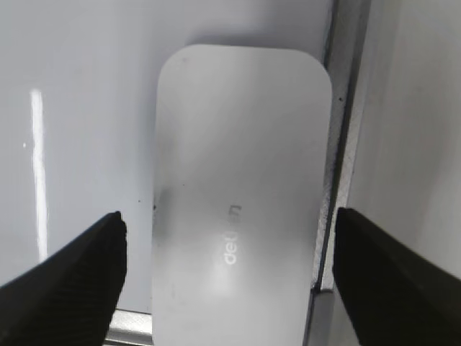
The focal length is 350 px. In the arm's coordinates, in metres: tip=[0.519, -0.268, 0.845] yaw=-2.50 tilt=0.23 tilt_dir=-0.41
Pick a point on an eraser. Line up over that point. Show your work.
Eraser: at (241, 194)
Spot straight below the gripper: (232, 214)
Gap right in the picture ≈ 0.003 m
Gap up in the picture ≈ 0.008 m
Picture right, in the arm's axes = (cos(yaw), sin(yaw)) = (cos(-2.50), sin(-2.50)) = (-0.801, -0.598)
Picture up, in the arm's axes = (-sin(yaw), cos(yaw)) = (0.598, -0.801)
Move = gap right * picture right + gap up * picture up = 0.003 * (-0.801, -0.598) + 0.008 * (0.598, -0.801) = (0.002, -0.008) m
New position = tip + move = (0.519, -0.268) + (0.002, -0.008) = (0.521, -0.276) m
Distance to move = sqrt(0.002^2 + (-0.008)^2) = 0.008 m
Already lined up (within 0.02 m)? 0.008 < 0.02, so yes
